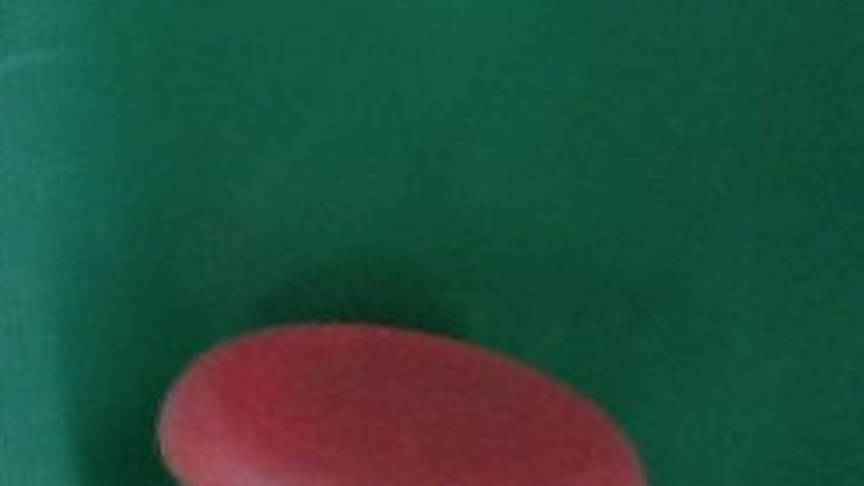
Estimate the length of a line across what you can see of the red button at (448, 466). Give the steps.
Real span ≈ 3.9 cm
Edge pixels: (169, 466), (638, 466)
Apparent span = 638 - 169 = 469 px
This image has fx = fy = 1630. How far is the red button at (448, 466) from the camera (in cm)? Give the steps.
Depth = focal length · real span / apparent span = 1630 · 3.9 / 469 = 13.6 cm
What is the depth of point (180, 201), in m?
0.147
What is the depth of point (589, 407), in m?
0.140
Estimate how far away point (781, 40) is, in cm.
14.2
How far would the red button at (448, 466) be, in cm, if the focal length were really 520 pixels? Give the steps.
Depth = focal length · real span / apparent span = 520 · 3.9 / 469 = 4.3 cm
